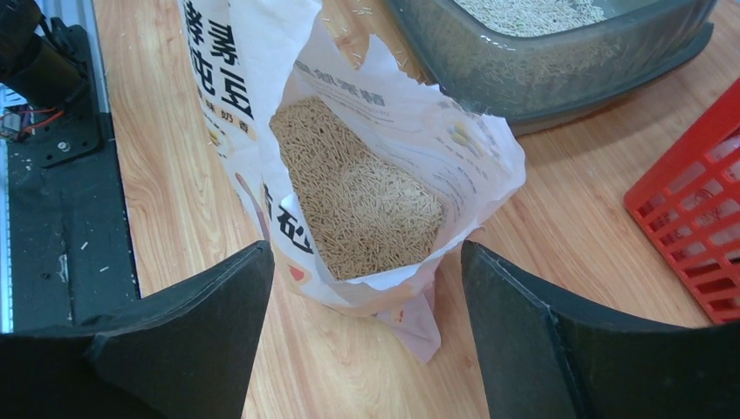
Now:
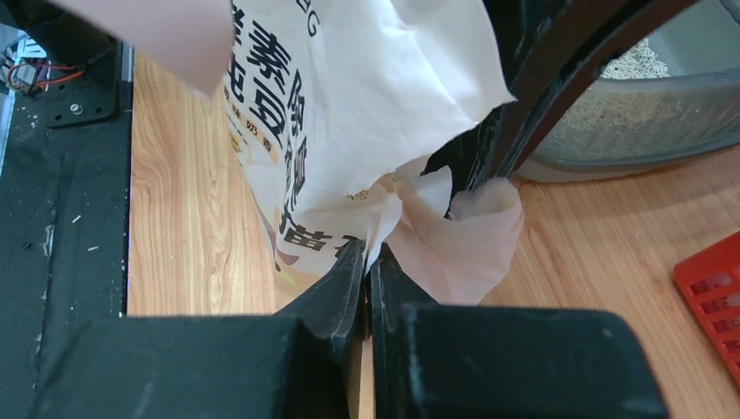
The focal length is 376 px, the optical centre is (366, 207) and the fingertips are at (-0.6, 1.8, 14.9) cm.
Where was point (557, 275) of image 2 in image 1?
[521, 221]
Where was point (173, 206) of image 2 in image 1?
[168, 219]
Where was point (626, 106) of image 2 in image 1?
[570, 55]
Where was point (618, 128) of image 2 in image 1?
[563, 77]
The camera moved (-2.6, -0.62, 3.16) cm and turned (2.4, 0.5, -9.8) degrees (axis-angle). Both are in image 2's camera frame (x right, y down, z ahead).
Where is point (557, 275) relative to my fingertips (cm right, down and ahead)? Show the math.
In image 1: (521, 221)
Lens distortion: small
Without the rotation = (521, 221) rotated by (-2.4, -0.5, 9.8) degrees = (512, 263)
Disparity in x = 512 − 557 = -45 px
Pixels from centre = 512 − 366 = 146 px
Depth = (focal length × move right − pixels from centre × move ahead) / disparity = (376 × (-2.6) − 146 × 3.16) / (-45) = (-977.6 − 461.36) / (-45) = -1438.96 / (-45) = 32.0 cm
Right of the camera = (x − centre x) × depth / focal length = (557 − 366) × 32.0 / 376 = 16.3 cm
Down from the camera = (y − centre y) × depth / focal length = (275 − 207) × 32.0 / 376 = 5.8 cm
From the fingertips = (right, down, depth) − fingertips = (16.3, 5.8, 32.0) − (-0.6, 1.8, 14.9) = (16.9, 4.0, 17.1) cm
Between the fingers? no
